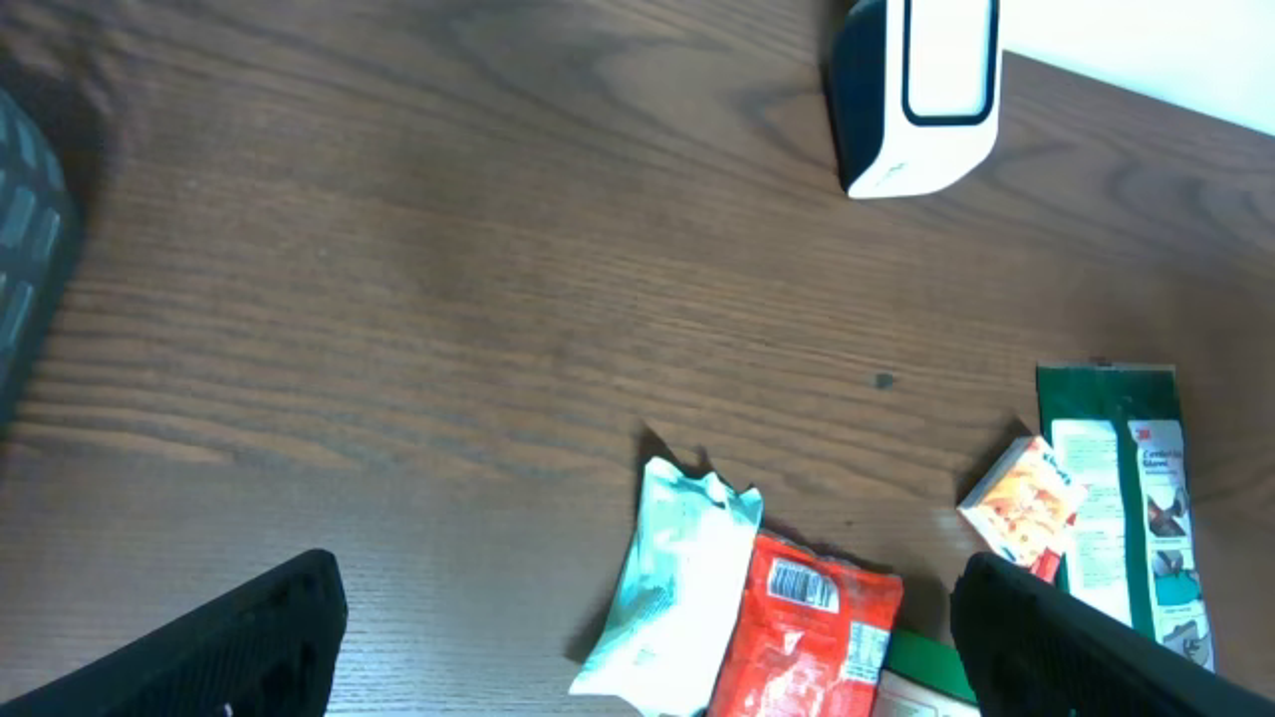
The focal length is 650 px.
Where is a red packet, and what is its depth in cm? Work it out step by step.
Position in the image: (821, 606)
Edges: (738, 624), (880, 664)
Size in pixels = √((880 - 738)² + (664 - 624)²) = 148 px
Physical size ≈ 8.7 cm
Distance from the camera = focal length × physical size / size in pixels = 650 × 8.7 / 148 = 38.2 cm
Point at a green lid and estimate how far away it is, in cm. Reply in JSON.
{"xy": [923, 660], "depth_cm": 37.9}
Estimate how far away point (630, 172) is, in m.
0.40
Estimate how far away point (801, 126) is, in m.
0.44
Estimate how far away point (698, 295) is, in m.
0.40
